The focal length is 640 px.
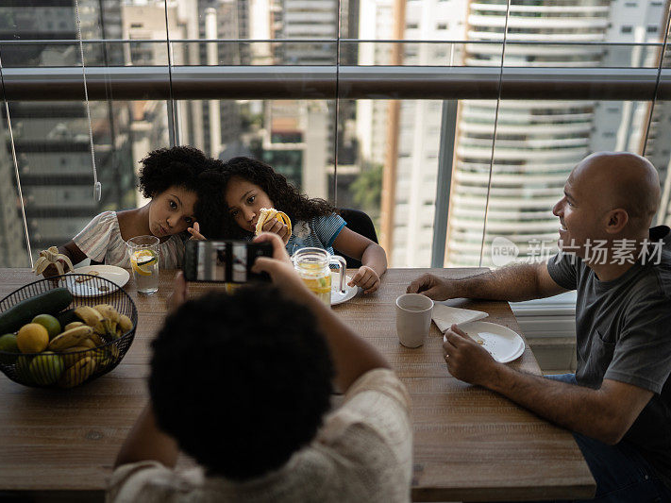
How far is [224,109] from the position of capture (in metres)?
2.60

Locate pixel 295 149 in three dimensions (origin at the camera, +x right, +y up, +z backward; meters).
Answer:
(-0.17, 0.43, -2.70)

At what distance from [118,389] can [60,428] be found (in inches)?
5.8

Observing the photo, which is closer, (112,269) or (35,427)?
(35,427)

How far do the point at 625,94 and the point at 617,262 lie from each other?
1.45 meters

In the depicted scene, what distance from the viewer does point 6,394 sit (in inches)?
51.0

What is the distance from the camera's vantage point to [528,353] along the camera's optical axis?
1507mm

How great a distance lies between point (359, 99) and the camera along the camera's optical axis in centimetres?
261

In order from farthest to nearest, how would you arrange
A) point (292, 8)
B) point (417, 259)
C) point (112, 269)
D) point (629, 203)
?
point (417, 259) → point (292, 8) → point (112, 269) → point (629, 203)

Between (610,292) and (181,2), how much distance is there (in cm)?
188

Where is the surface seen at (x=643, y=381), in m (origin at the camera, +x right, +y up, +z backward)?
(0.64, -0.27, -1.34)

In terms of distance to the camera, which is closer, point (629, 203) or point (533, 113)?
point (629, 203)

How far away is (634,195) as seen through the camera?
1484mm

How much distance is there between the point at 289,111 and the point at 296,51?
0.79 feet

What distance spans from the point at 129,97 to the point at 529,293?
173 cm

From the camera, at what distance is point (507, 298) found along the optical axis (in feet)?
5.77

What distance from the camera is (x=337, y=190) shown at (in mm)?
2776

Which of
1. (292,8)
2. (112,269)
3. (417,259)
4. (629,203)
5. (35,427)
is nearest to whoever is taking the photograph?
(35,427)

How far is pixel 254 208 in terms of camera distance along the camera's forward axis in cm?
199

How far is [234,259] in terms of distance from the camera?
1272mm

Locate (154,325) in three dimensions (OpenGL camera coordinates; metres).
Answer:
(-0.45, -0.18, -1.58)

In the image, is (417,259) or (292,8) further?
(417,259)

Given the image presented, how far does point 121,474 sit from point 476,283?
113 cm
